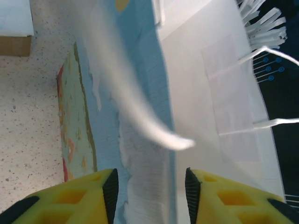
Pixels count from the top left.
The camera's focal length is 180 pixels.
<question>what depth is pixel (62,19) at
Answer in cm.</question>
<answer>Around 35.2 cm.</answer>
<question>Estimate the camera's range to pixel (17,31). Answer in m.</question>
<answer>Around 0.247 m.</answer>
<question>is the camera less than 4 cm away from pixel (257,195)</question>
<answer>No.</answer>
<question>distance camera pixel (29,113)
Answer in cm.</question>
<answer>Around 28.6 cm.</answer>
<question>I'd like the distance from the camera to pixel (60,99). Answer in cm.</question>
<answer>Around 29.4 cm.</answer>
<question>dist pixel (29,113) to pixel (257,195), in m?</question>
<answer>Around 0.320 m.</answer>
